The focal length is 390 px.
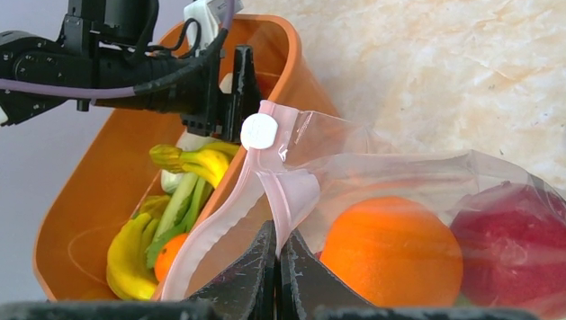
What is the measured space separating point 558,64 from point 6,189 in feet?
2.60

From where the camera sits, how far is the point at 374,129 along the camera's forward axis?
49.3 centimetres

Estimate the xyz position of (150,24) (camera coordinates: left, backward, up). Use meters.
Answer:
(0.120, -0.359, 0.123)

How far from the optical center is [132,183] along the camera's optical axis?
573 mm

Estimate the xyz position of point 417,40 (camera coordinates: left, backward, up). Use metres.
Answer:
(-0.180, -0.522, 0.160)

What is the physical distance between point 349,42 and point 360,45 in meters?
0.02

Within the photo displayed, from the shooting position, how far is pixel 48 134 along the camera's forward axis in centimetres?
66.9

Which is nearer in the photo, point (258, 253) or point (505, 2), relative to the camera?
point (258, 253)

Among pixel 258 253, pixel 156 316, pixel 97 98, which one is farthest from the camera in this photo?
pixel 97 98

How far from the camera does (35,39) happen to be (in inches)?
11.96

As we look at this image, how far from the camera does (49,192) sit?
685 mm

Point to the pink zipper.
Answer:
(213, 226)

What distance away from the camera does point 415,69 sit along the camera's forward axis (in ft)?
1.65

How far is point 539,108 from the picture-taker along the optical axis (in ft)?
1.29

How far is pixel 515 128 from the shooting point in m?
0.40

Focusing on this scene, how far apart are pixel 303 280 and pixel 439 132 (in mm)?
400

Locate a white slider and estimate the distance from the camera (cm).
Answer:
(258, 132), 15.9 cm

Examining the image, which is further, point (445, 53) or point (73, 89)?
point (445, 53)

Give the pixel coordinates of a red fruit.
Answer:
(525, 249)

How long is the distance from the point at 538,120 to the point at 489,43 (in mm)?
122
